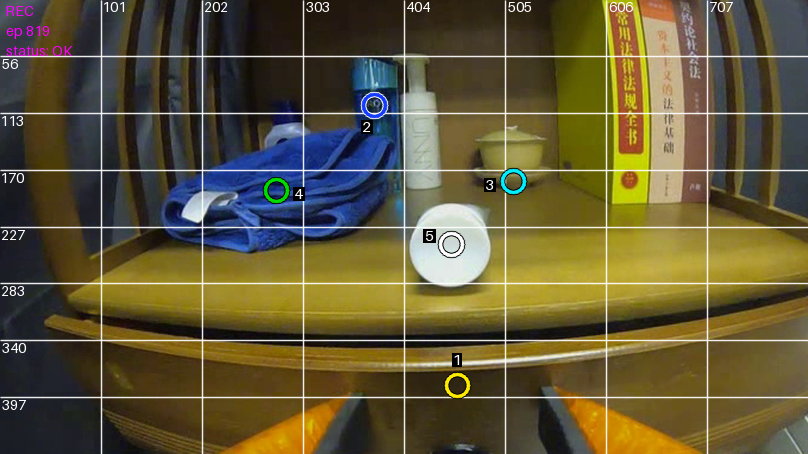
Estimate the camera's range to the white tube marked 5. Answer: 18.1 cm.
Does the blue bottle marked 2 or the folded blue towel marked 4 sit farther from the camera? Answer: The blue bottle.
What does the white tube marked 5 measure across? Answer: 3.8 cm.
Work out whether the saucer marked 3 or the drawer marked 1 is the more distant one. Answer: The saucer.
